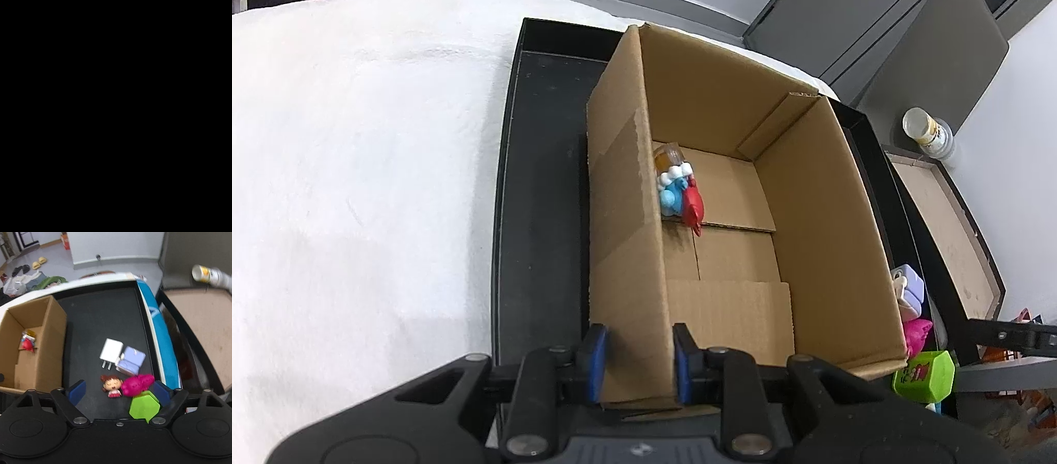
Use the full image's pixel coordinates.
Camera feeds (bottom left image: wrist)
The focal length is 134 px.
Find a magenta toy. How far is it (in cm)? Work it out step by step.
Pixel: (138, 384)
Opposite edges: (121, 390), (154, 378)
Apparent size = sqrt((154 - 121)**2 + (390 - 378)**2) = 35 px
Real size ~ 6.4 cm
Depth = focal length * real size / apparent size = 134 * 6.4 / 35 = 24.5 cm
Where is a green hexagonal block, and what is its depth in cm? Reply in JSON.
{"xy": [144, 408], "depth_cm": 20.4}
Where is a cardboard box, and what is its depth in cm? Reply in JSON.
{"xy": [26, 342], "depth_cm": 26.9}
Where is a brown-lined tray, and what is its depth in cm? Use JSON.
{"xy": [211, 332], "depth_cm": 34.1}
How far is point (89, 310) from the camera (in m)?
0.344
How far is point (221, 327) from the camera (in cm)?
35.4
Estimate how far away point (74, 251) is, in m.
0.996
